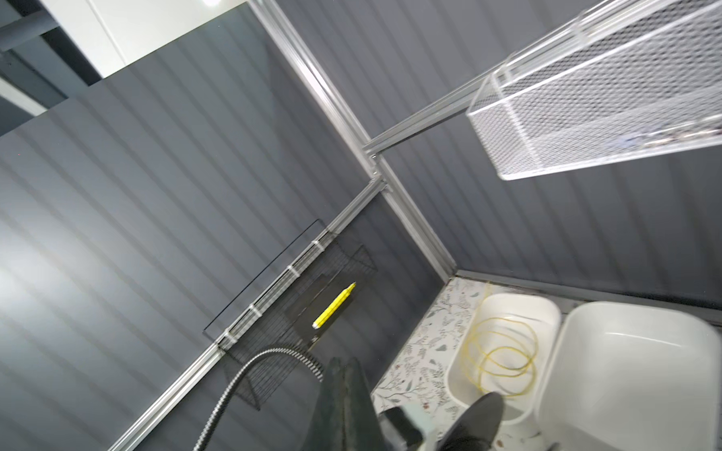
**Is the spot at pixel <361, 239> nearer the camera than the spot at pixel <559, 340> is?**
No

**Tell me the distance from the viewpoint to the spot at pixel <643, 85>.**
24.7 cm

**Need to know if the spot at pixel <663, 143> is further from the camera than the spot at pixel <72, 148>.**
No

**Report the depth value at the spot at pixel <329, 354>.**
74.5 cm

**The spot at pixel <541, 57> is how far from the camera?**
36.2 cm

